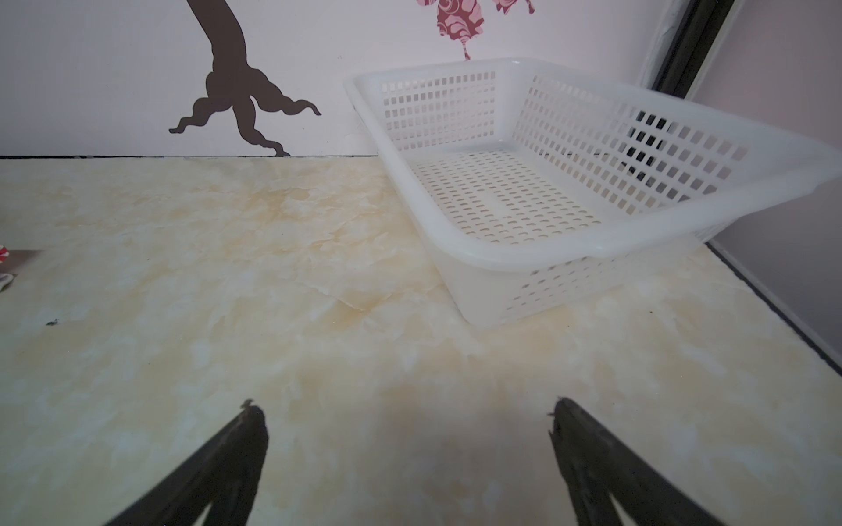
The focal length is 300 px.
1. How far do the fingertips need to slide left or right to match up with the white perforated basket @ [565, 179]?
Estimate: 18.4 cm to the right.
